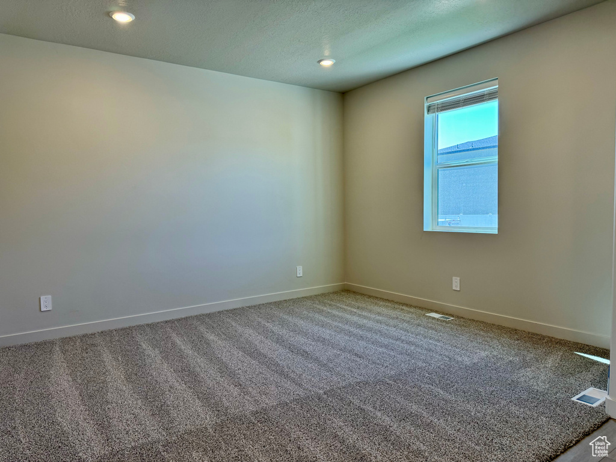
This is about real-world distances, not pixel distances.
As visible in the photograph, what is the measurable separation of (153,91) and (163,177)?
0.78 metres

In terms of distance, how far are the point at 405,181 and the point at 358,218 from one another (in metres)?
0.82

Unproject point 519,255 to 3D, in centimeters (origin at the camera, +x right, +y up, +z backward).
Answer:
(170, -20, -332)

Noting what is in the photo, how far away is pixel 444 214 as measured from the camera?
3.99m

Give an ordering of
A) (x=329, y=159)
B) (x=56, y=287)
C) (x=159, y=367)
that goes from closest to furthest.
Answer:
1. (x=159, y=367)
2. (x=56, y=287)
3. (x=329, y=159)

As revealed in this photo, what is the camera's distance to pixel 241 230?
427cm

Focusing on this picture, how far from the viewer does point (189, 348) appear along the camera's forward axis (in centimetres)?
301

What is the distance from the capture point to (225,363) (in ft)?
8.86

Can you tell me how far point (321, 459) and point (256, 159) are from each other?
127 inches

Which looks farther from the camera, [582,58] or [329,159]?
[329,159]

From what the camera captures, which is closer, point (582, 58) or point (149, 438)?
point (149, 438)

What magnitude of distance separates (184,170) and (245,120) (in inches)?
33.1

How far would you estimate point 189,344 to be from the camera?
311 centimetres

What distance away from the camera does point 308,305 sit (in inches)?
169

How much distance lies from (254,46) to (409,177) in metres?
1.93

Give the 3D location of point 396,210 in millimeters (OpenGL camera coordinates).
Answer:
(927, 218, -4355)

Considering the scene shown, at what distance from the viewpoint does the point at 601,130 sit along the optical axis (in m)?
2.82

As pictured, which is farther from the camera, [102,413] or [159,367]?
[159,367]

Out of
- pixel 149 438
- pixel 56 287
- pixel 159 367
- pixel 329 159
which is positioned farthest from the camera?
pixel 329 159

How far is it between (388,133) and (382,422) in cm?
318

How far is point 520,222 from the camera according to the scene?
10.8 feet

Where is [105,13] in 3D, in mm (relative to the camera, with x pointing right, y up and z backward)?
(-1368, 1469, -2799)

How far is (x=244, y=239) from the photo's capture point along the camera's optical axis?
14.1ft
